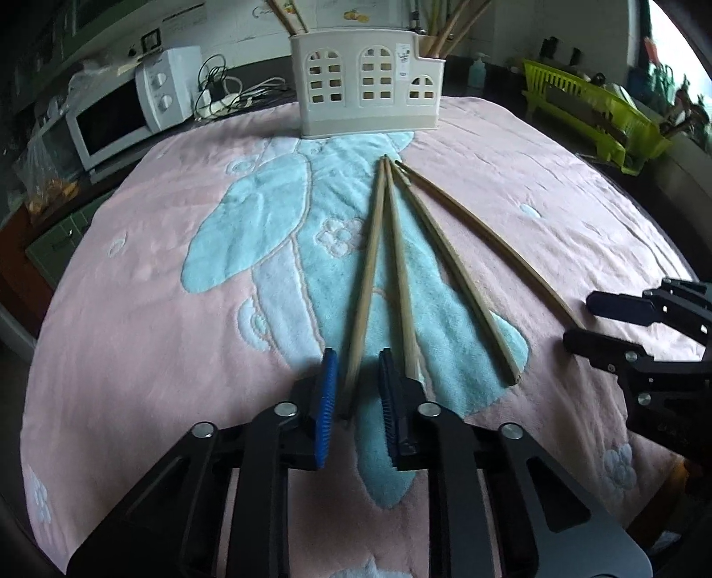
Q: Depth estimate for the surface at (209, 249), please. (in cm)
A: Around 18.2 cm
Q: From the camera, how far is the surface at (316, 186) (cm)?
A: Around 22.7 cm
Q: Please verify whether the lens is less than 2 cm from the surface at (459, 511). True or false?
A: False
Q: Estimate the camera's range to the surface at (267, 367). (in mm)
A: Around 127 mm
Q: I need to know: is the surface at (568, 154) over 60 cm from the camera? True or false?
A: False
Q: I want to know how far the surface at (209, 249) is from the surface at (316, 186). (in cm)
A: Around 10.5 cm
